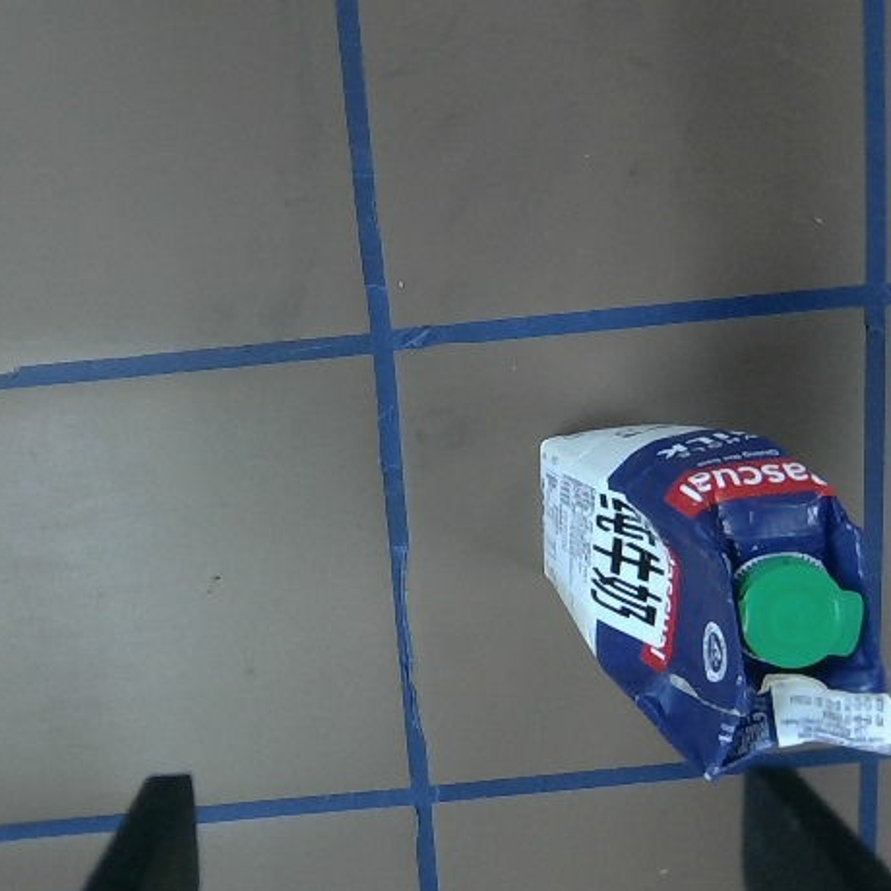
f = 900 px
What depth does the camera see the green cap at (800, 620) at in centimeters? Answer: Estimated at 25.8 cm.
width of the green cap at (800, 620) in centimeters? Answer: roughly 3.5 cm
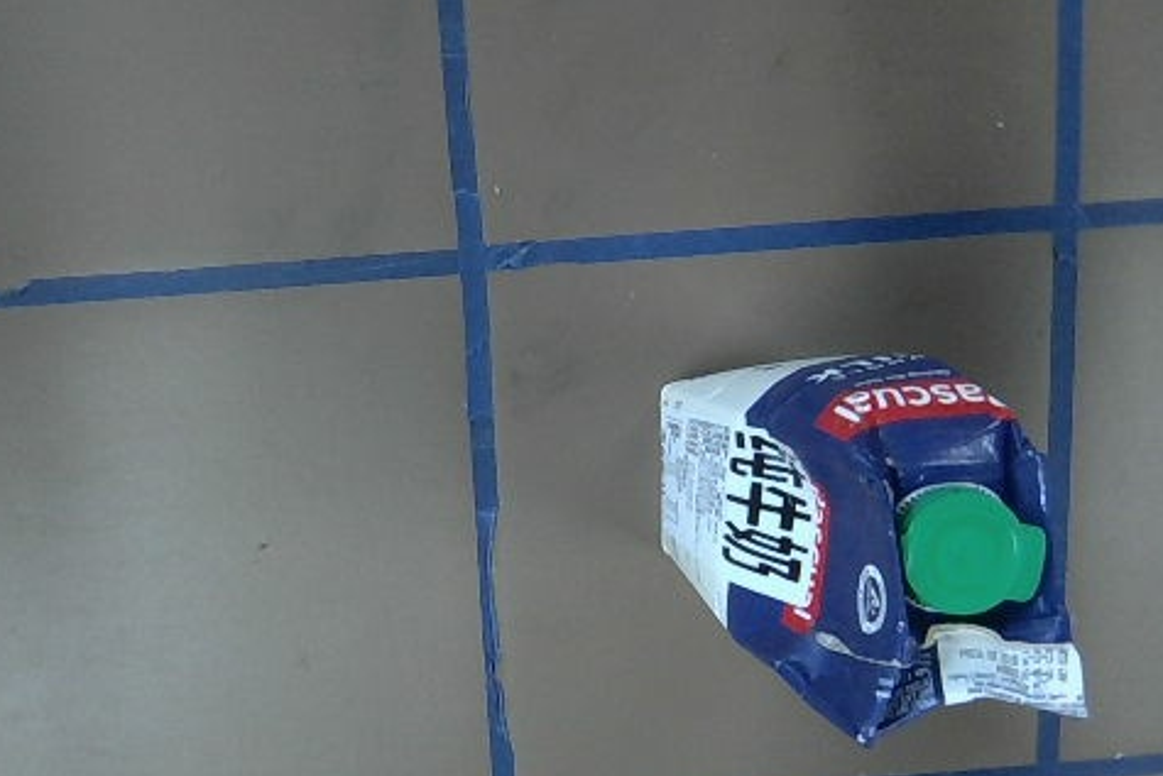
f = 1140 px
What depth does the camera see the green cap at (970, 556) at in centimeters? Answer: Estimated at 27.9 cm.
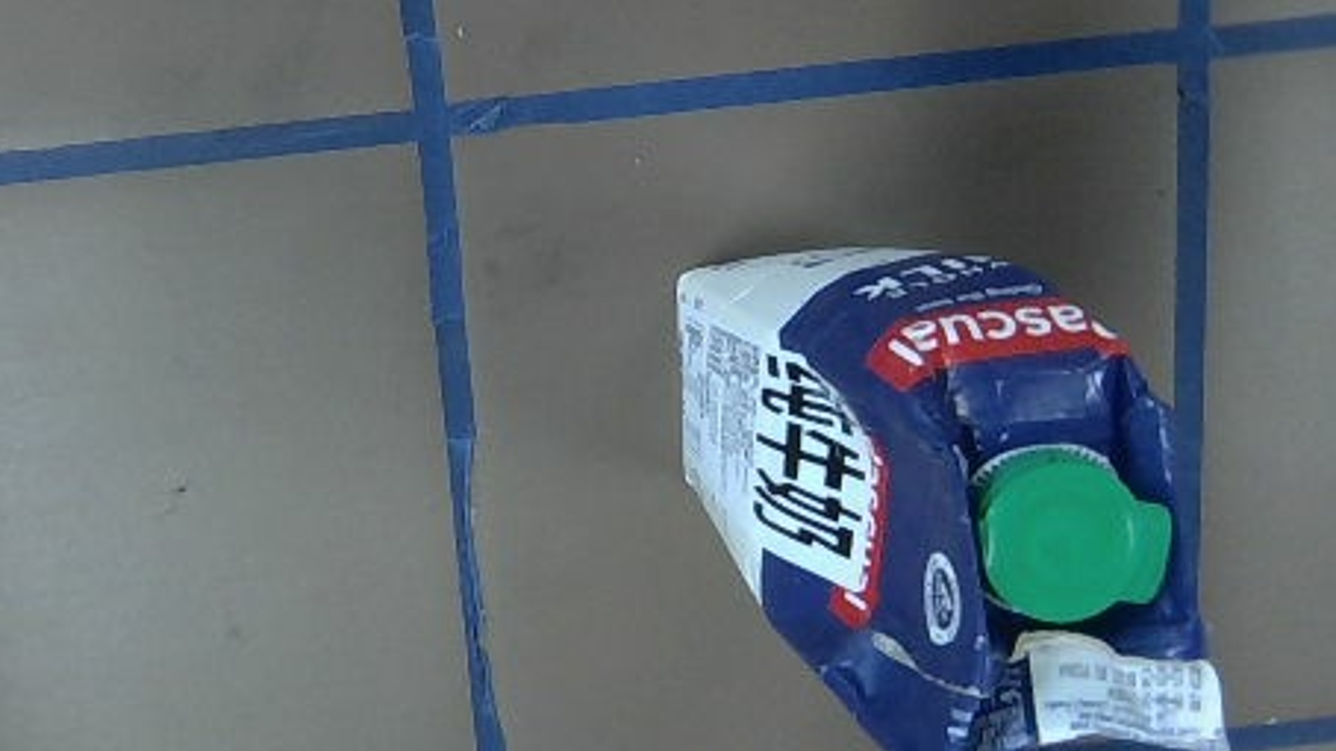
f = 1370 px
What depth does the camera see the green cap at (1075, 549) at in centimeters? Answer: Estimated at 25.4 cm.
